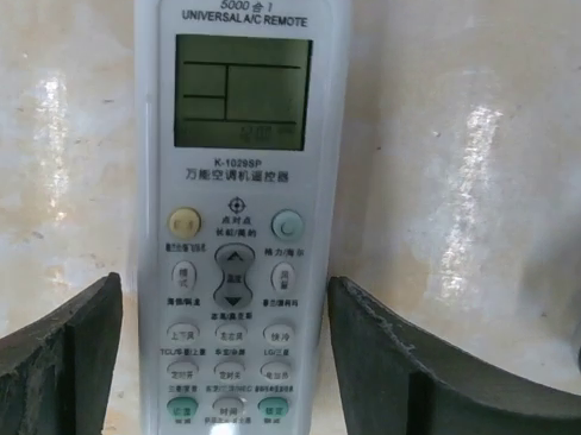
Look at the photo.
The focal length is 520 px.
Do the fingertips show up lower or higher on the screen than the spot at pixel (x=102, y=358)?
higher
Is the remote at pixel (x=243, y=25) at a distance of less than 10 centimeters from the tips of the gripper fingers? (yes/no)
yes
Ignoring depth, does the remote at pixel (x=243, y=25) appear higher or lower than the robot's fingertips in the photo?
higher
